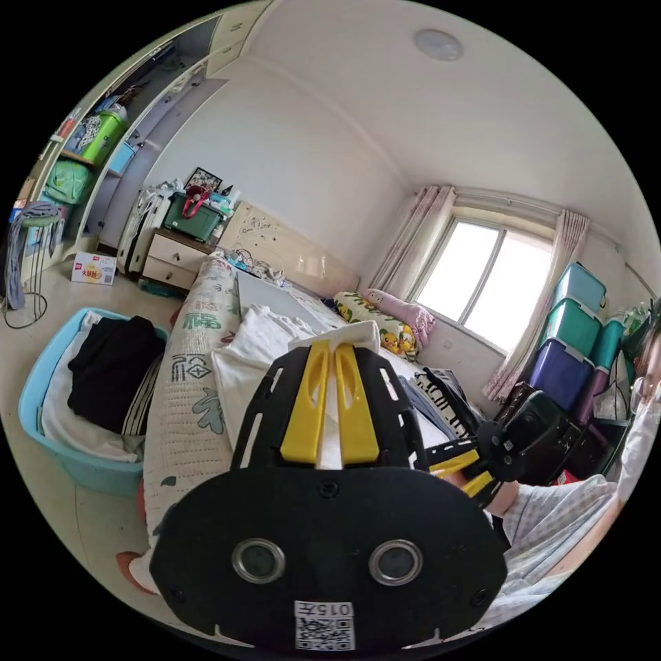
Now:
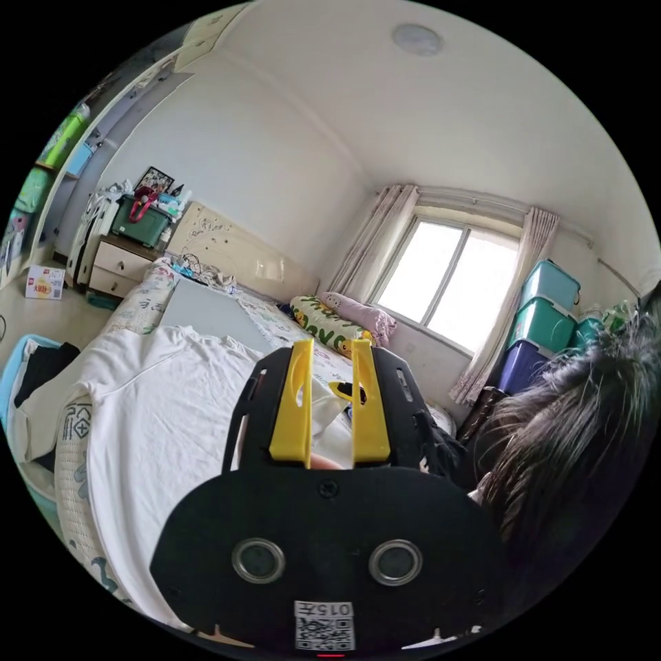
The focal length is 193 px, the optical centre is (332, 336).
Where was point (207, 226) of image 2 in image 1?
[256, 225]
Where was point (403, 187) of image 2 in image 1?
[440, 188]
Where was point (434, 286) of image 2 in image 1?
[472, 286]
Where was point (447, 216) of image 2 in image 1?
[484, 217]
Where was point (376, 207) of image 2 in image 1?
[415, 207]
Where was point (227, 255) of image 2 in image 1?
[275, 251]
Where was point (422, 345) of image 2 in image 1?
[459, 342]
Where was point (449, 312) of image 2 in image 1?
[486, 311]
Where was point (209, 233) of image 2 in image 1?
[258, 230]
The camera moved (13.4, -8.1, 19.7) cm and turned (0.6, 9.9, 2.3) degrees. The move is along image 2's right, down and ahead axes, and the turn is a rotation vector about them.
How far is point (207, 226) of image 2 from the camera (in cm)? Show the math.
Match in image 1: (256, 225)
Lens distortion: too large to triangulate
Depth ≈ 236.6 cm
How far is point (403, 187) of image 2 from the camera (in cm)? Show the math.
Match in image 1: (440, 188)
Lens distortion: too large to triangulate
Depth ≈ 351.0 cm
